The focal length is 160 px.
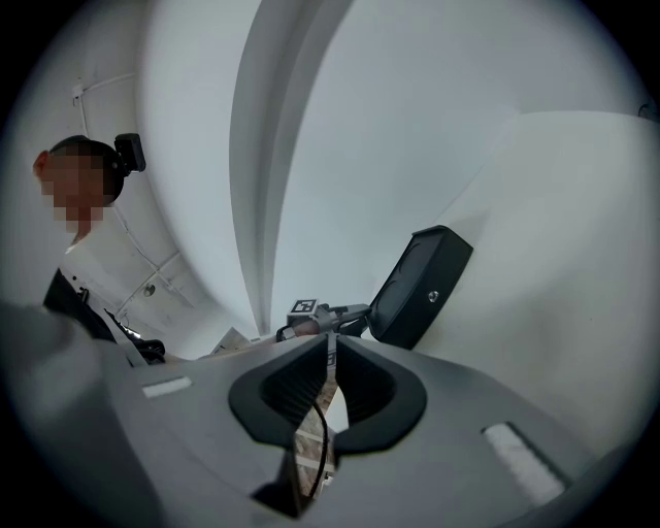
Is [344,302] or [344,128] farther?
[344,302]

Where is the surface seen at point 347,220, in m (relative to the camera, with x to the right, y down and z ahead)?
(0.057, -0.150, 0.565)

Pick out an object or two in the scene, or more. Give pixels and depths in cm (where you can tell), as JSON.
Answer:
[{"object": "small round knob", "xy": [432, 295], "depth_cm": 23.9}, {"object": "person", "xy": [83, 258]}]

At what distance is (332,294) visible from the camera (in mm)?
904

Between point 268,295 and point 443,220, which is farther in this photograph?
point 268,295

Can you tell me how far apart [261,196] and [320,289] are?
0.60 meters

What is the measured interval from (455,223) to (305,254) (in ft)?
2.08

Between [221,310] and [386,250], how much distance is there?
3622mm

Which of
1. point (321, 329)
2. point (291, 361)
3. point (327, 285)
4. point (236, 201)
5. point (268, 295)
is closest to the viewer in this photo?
point (291, 361)

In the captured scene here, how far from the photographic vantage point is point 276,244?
82.7 centimetres

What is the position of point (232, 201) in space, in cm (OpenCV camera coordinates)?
(-39.2, -23.4, 53.6)

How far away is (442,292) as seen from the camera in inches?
9.27

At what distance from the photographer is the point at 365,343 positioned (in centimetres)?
8.8

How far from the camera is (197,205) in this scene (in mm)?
689

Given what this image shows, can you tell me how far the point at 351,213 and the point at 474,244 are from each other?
39.4 centimetres

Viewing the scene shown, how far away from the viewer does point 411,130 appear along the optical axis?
0.30 meters

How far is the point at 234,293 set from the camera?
1354 mm

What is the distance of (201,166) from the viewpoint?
1.571ft
